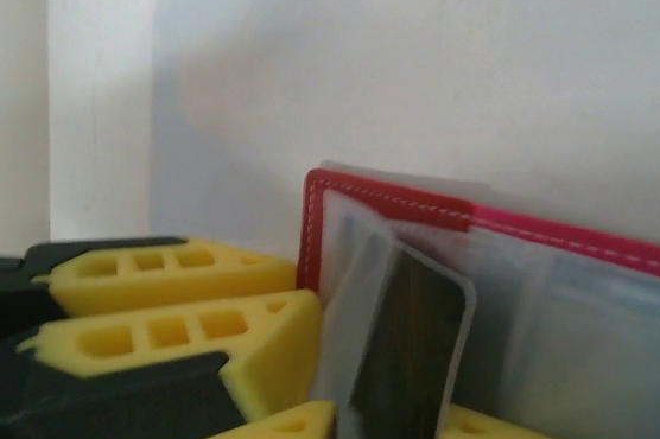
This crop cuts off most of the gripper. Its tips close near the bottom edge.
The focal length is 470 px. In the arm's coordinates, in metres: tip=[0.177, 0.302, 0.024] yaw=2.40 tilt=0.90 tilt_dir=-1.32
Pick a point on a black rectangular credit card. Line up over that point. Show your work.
Black rectangular credit card: at (410, 376)
Where the gripper would land: (384, 424)
Gap right in the image ≈ 0.007 m
Gap up in the image ≈ 0.012 m
Image right, in the arm's axes = (cos(yaw), sin(yaw)) = (cos(2.40), sin(2.40)) = (-0.737, 0.675)
Image up, in the arm's axes = (-sin(yaw), cos(yaw)) = (-0.675, -0.737)
Move = gap right · image right + gap up · image up = 0.007 · (-0.737, 0.675) + 0.012 · (-0.675, -0.737) = (-0.013, -0.004) m
Target = tip + move = (0.177, 0.302) + (-0.013, -0.004) = (0.164, 0.298) m
Length of the move = √((-0.013)² + (-0.004)²) = 0.014 m
Already lined up (within 0.02 m)? 0.014 < 0.02, so yes
